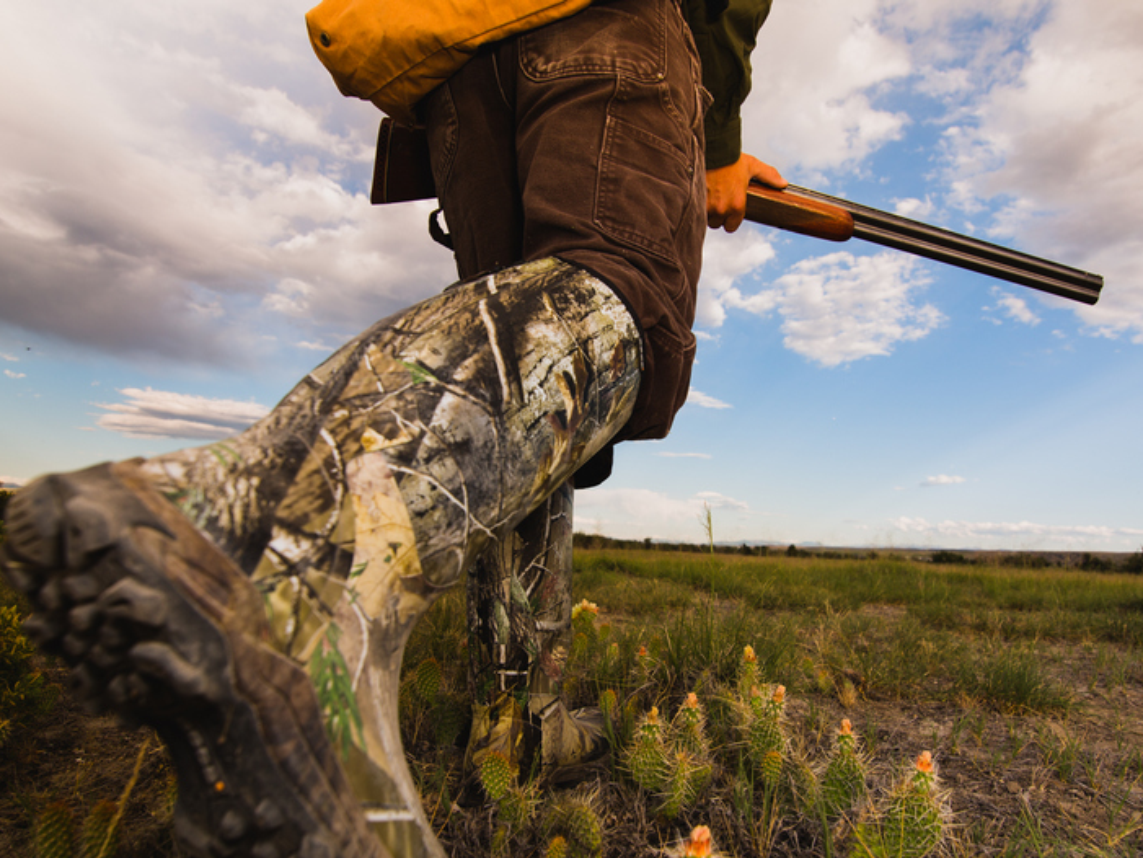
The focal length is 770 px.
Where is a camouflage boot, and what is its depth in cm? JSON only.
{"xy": [527, 651], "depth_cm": 104.3}
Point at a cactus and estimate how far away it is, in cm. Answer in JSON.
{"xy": [912, 816], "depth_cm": 81.6}
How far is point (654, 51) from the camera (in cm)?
90.9
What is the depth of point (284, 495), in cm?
60.8
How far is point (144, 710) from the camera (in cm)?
53.5
